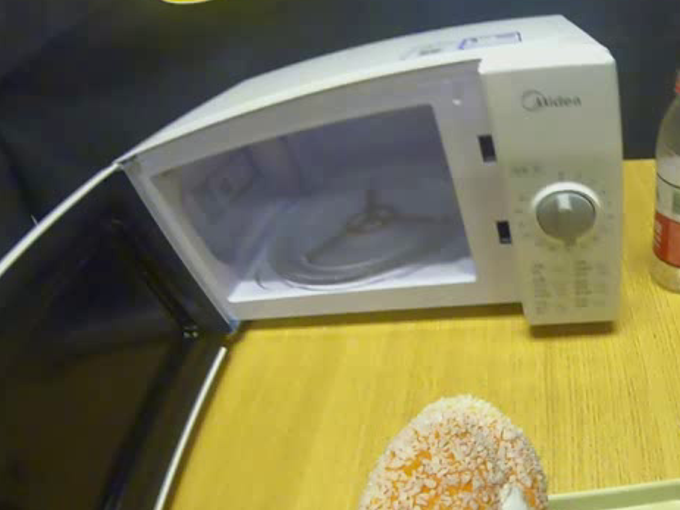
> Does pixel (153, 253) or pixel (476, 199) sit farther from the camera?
pixel (153, 253)
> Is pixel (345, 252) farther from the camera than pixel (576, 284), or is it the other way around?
pixel (345, 252)
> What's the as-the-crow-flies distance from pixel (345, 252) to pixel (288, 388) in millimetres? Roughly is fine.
about 164mm
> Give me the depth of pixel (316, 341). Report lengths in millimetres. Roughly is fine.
about 450mm
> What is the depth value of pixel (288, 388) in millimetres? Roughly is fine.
about 410mm
